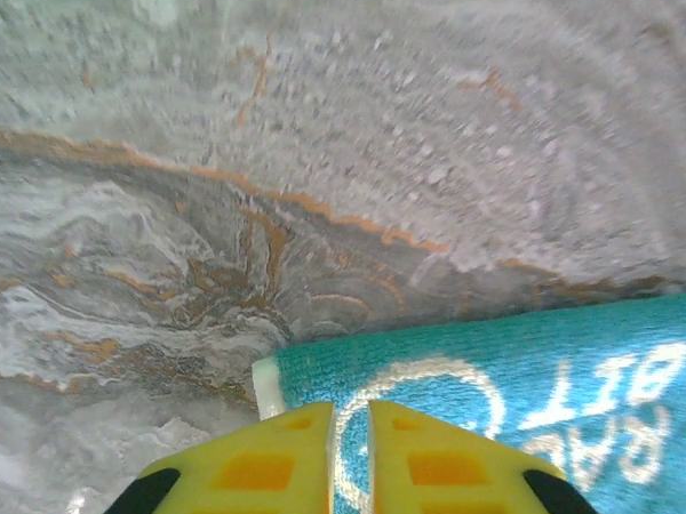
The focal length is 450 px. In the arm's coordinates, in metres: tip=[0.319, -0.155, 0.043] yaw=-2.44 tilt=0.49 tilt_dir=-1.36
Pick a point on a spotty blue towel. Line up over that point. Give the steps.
Spotty blue towel: at (595, 388)
Spot straight below the gripper: (332, 397)
Offset right in the picture ~ 0.081 m
Offset up in the picture ~ -0.005 m
Picture right, in the arm's axes = (cos(yaw), sin(yaw)) = (cos(-2.44), sin(-2.44)) = (-0.764, -0.645)
Picture up, in the arm's axes = (-sin(yaw), cos(yaw)) = (0.645, -0.764)
Move = offset right * picture right + offset up * picture up = 0.081 * (-0.764, -0.645) + (-0.005) * (0.645, -0.764) = (-0.065, -0.048) m
New position = tip + move = (0.319, -0.155) + (-0.065, -0.048) = (0.254, -0.203) m
Length of the move = sqrt((-0.065)**2 + (-0.048)**2) = 0.081 m
Lined up before the move (within 0.02 m)? 0.081 >= 0.02, so no
